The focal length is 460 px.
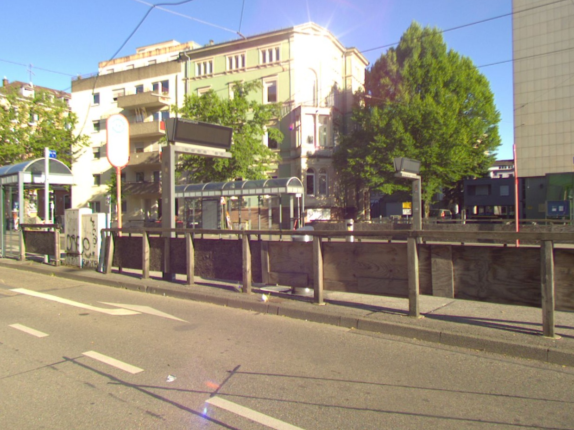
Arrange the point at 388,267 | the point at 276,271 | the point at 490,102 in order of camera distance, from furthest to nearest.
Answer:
the point at 490,102
the point at 276,271
the point at 388,267

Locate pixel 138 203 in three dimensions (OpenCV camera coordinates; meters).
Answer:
(-14.57, -1.10, 44.46)

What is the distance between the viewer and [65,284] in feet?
31.2

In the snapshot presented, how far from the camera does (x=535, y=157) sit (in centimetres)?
3597

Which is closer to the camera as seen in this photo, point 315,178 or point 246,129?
point 246,129

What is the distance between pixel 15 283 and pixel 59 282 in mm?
1100

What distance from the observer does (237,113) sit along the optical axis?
33.2 meters

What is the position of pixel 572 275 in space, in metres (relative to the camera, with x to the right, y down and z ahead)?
(2.86, 0.59, 4.84)

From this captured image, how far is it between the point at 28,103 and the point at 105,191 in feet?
38.0

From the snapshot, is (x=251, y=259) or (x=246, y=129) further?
(x=246, y=129)

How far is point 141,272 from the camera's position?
1064cm

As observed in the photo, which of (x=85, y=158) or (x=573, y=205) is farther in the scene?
(x=85, y=158)

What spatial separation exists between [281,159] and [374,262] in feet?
106

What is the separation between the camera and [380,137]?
3188cm

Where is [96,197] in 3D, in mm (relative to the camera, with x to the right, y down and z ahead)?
(-19837, -1745, 46854)

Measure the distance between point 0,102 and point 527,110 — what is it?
1837 inches

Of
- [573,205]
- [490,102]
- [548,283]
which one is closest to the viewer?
[548,283]

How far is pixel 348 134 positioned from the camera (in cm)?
4263

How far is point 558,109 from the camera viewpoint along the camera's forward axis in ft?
115

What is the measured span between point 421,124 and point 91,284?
2669 cm

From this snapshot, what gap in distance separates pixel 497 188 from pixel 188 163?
5045 centimetres

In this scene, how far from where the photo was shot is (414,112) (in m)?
30.6

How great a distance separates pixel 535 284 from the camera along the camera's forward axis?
5.03m
